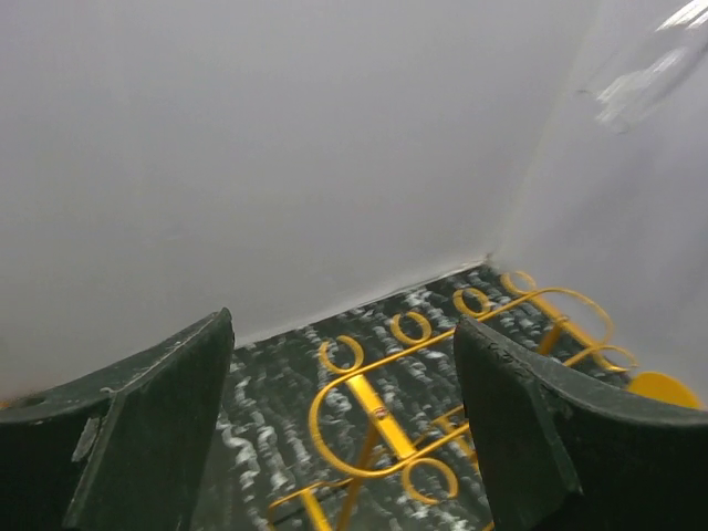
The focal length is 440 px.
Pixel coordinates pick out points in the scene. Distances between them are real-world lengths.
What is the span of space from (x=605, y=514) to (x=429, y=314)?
2.804 ft

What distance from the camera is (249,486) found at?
0.587 m

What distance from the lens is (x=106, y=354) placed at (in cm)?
66.9

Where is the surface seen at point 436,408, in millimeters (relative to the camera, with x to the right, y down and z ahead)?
(151, 234, 723)

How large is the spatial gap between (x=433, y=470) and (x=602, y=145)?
26.87 inches

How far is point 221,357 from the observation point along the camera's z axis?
0.456 ft

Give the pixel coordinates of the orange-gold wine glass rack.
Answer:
[376, 413]

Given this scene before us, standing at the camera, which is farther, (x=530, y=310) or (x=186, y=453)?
(x=530, y=310)

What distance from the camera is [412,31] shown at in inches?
25.22

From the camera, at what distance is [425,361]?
2.641 feet

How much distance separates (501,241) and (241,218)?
70.1cm

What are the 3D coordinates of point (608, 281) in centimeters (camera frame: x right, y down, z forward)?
(53.5, 2.6, 87.5)

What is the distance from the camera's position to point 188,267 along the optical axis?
2.185ft

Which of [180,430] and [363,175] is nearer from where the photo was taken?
[180,430]

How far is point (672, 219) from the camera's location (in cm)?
75.6

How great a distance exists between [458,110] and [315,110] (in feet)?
0.958

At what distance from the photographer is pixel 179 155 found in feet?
1.865

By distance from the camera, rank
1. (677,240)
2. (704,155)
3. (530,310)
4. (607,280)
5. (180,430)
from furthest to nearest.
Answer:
(530,310), (607,280), (677,240), (704,155), (180,430)
